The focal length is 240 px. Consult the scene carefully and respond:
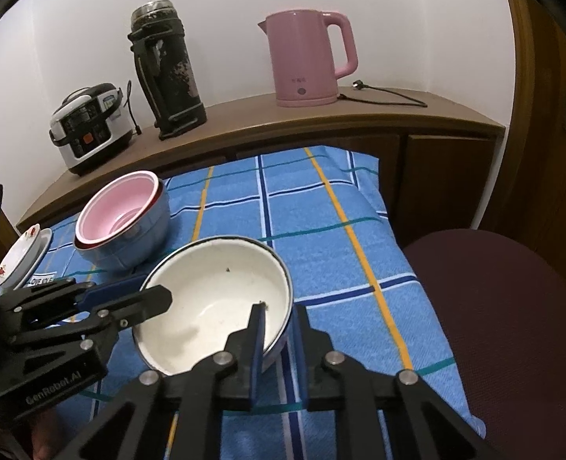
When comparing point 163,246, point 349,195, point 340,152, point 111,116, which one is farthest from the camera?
point 111,116

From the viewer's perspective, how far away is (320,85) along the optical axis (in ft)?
1.457

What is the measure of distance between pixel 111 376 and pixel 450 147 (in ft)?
2.247

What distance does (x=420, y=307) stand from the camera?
157 mm

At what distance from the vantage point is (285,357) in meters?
0.142

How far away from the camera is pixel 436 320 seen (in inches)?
5.84

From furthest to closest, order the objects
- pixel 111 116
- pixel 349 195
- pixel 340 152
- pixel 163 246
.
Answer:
pixel 111 116
pixel 340 152
pixel 349 195
pixel 163 246

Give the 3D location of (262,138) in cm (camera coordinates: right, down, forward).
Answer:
(-3.5, -16.3, 40.6)

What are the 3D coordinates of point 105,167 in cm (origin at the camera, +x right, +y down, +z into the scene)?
(-40.9, -15.7, 43.3)

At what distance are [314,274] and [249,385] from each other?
137mm

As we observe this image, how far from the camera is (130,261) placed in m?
0.205

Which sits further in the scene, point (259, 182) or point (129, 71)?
point (129, 71)

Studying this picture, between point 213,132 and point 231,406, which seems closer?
point 231,406

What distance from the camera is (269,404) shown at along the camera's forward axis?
0.390 feet

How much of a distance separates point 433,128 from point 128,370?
2.044 feet

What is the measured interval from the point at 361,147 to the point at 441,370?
41.2 cm

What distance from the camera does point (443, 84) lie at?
1.949 feet

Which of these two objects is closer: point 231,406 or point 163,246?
point 231,406

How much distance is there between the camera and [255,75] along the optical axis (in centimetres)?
65.7

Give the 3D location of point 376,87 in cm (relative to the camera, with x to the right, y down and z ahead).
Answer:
(33.2, -51.3, 69.8)

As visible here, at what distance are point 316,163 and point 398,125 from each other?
0.221 meters

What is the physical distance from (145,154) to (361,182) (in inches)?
15.76

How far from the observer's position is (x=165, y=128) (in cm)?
43.7
